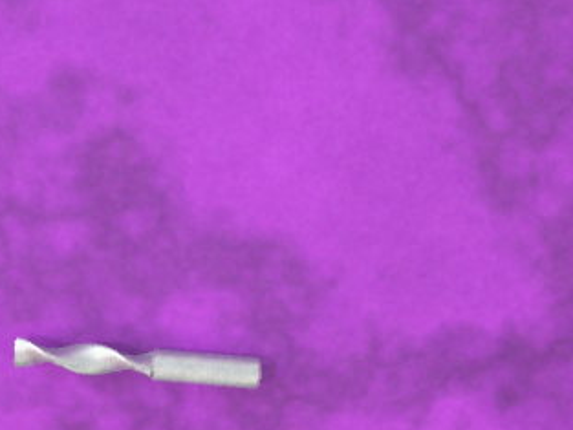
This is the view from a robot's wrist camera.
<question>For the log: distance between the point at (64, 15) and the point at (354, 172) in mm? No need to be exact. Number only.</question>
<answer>95</answer>
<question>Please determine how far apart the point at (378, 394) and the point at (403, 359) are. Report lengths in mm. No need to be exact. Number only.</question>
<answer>15</answer>
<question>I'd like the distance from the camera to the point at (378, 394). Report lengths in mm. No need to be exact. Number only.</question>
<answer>231</answer>
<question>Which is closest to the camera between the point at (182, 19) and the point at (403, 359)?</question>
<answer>point at (182, 19)</answer>
